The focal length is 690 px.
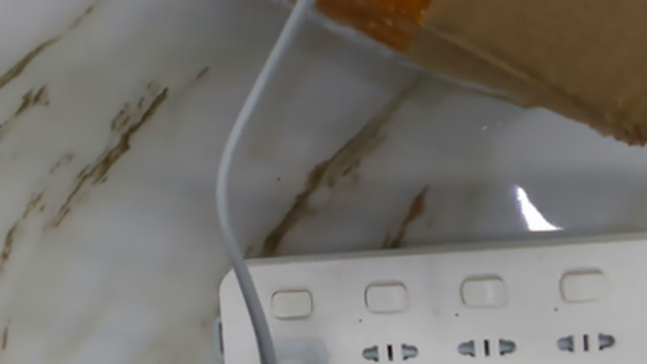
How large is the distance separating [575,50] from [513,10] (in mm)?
20

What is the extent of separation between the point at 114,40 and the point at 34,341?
0.16 meters

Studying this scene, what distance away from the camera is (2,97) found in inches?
13.52

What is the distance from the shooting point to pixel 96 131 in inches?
13.51

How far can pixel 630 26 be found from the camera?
0.19 m

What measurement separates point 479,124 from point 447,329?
0.10m

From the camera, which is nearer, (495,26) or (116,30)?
(495,26)

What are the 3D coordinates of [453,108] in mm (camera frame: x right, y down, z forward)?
(63, -35, 340)

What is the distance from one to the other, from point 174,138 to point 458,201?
14.3 cm

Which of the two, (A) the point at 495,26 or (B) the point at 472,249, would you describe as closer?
(A) the point at 495,26

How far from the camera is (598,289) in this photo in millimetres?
312

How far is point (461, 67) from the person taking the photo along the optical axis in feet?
0.70

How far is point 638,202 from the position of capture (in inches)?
13.37

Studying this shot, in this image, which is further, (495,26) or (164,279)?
(164,279)

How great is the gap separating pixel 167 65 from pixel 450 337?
0.611 feet

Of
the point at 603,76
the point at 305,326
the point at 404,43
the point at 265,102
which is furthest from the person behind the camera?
the point at 265,102

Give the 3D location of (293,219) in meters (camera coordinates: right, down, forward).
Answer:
(-0.015, 0.019, 0.343)

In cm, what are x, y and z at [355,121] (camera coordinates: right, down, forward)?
(1.5, -3.0, 34.1)

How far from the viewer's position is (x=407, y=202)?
0.34 m

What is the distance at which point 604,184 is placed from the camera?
340mm

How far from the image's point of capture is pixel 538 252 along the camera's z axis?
0.31 m

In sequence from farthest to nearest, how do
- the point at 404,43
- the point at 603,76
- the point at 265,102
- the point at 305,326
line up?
1. the point at 265,102
2. the point at 305,326
3. the point at 404,43
4. the point at 603,76

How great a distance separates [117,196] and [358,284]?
0.420 feet
